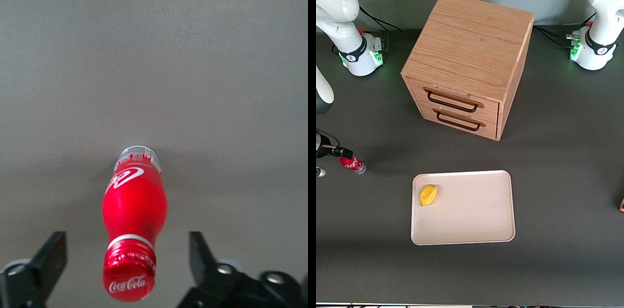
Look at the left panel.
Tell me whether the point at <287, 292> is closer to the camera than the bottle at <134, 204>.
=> yes
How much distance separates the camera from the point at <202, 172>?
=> Roughly 30.0 cm from the viewpoint.
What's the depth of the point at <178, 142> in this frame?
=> Approximately 29.0 cm.
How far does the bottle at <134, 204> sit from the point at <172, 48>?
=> Straight line: 18.4 cm.
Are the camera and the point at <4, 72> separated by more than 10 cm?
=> yes
